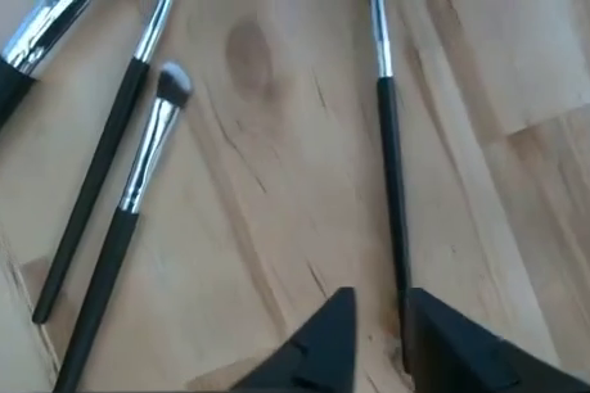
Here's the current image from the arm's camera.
Is the pointing axis of your fingers within 2 inches of the thin dark makeup brush handle seen at (135, 78)?
Answer: no
how far till the fingertips are even with the thin dark makeup brush handle seen at (135, 78)
Answer: 2.5 inches
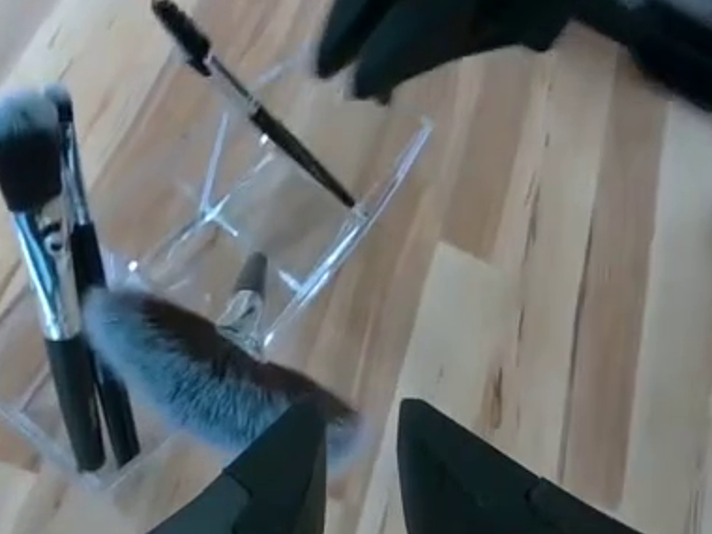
how far till the fingertips are even with the slim black makeup brush seen at (19, 128)
Answer: 2.1 inches
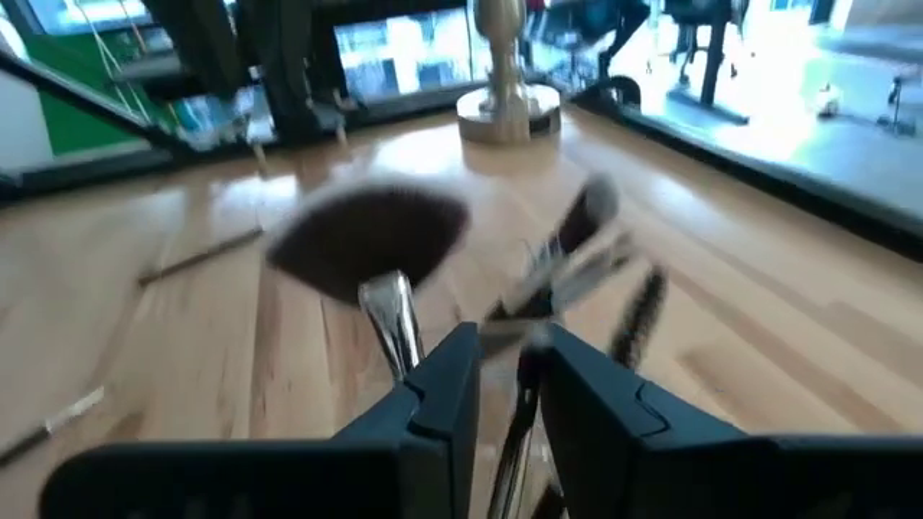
how far till the fingertips are even with the fluffy brush seen at (372, 228)
Answer: 2.3 inches
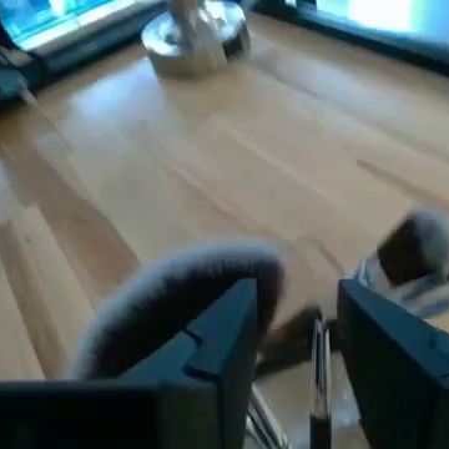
how far till the fingertips are even with the fluffy brush seen at (159, 301)
Answer: 0.2 inches
